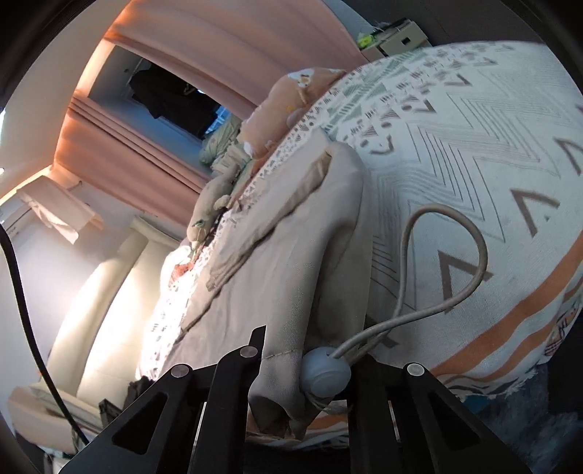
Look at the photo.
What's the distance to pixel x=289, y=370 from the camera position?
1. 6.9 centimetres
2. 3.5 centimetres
1
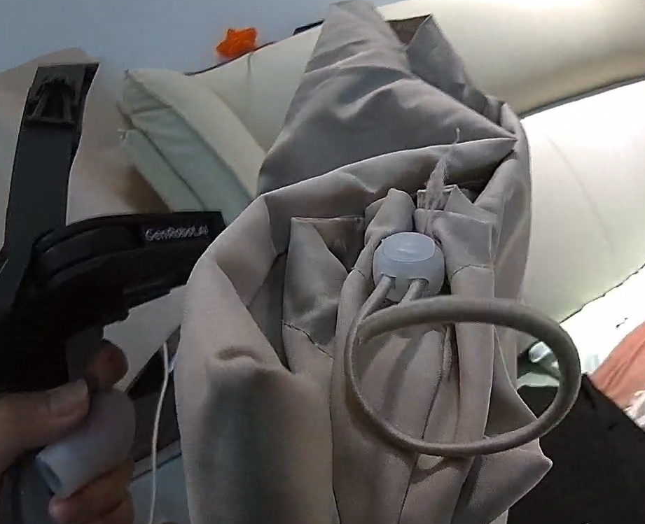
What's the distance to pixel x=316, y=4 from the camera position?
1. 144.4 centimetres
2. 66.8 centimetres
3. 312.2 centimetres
2
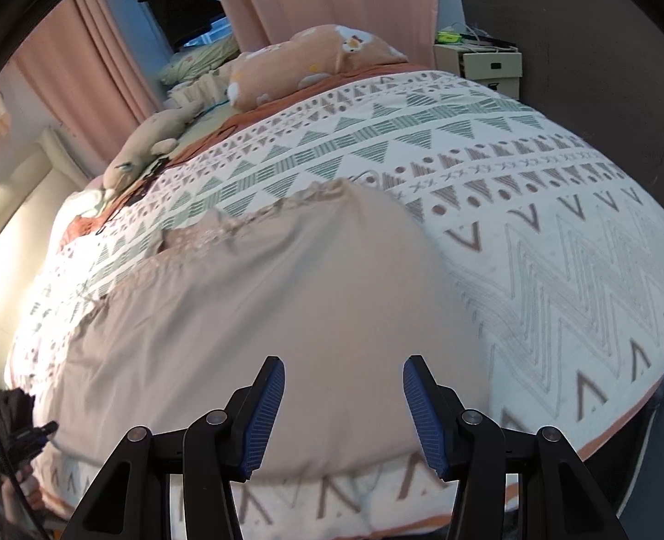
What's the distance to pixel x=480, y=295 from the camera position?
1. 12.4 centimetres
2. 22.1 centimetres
2
